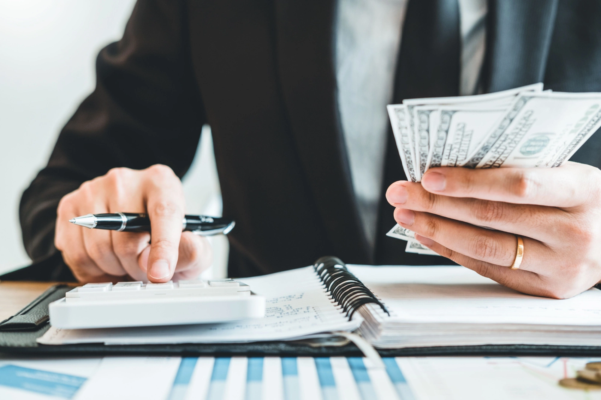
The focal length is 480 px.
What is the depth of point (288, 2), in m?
0.578
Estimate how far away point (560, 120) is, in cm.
28.6
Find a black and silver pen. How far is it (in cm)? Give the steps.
Position in the image: (144, 223)
Endpoints: (69, 220), (232, 226)
Apparent size = sqrt((232 - 69)^2 + (226 - 220)^2) = 163 px
Actual size ≈ 13.9 cm
Depth = focal length * actual size / apparent size = 480 * 13.9 / 163 = 40.9 cm
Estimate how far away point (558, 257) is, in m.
0.344
